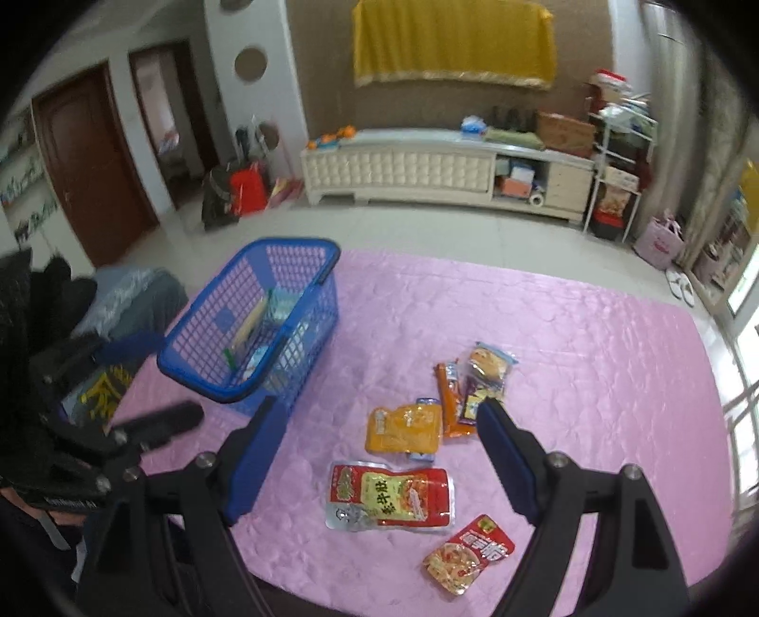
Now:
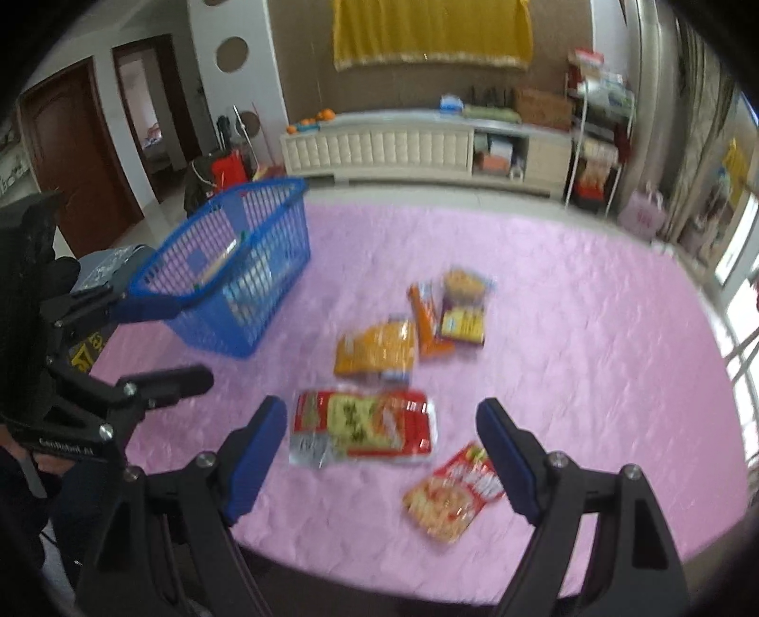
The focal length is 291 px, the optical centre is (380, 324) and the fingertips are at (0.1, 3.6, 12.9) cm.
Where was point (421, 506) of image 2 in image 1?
[437, 565]
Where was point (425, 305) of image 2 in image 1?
[451, 384]
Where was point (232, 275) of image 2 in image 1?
[270, 369]
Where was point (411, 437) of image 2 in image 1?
[433, 510]
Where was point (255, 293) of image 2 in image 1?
[287, 367]
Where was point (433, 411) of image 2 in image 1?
[453, 487]
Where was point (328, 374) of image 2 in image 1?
[360, 448]
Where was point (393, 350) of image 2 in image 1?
[420, 433]
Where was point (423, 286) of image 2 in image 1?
[449, 364]
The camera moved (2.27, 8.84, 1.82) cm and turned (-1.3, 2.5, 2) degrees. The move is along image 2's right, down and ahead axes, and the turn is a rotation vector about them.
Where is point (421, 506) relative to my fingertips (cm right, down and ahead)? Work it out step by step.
Same point in image 1: (437, 565)
Lens distortion: too large to triangulate
Depth by eye ≈ 20.4 cm
Right of the camera ≈ 3.4 cm
Down from the camera ≈ 15.0 cm
Offset = (right, down, depth) - fingertips = (3.4, 15.0, 20.4) - (0.1, 3.6, 12.9) = (3.3, 11.4, 7.5) cm
Between the fingers? no
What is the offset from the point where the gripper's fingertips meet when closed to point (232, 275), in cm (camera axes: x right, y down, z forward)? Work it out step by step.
Same point in image 1: (270, 369)
Lens distortion: too large to triangulate
Depth by eye ≈ 25.5 cm
Right of the camera ≈ -14.5 cm
Down from the camera ≈ -4.8 cm
Offset = (right, down, depth) - fingertips = (-14.5, -4.8, 25.5) - (0.1, 3.6, 12.9) = (-14.6, -8.4, 12.6) cm
Between the fingers? no
